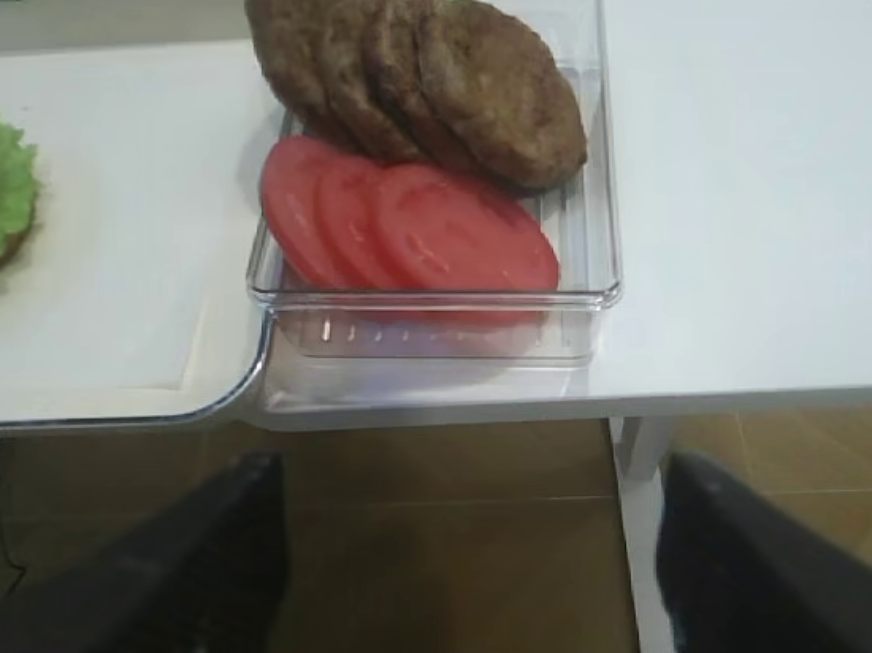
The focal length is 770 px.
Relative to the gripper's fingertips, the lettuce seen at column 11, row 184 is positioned 20.2 centimetres left, 1.0 centimetres up and 24.1 centimetres forward.
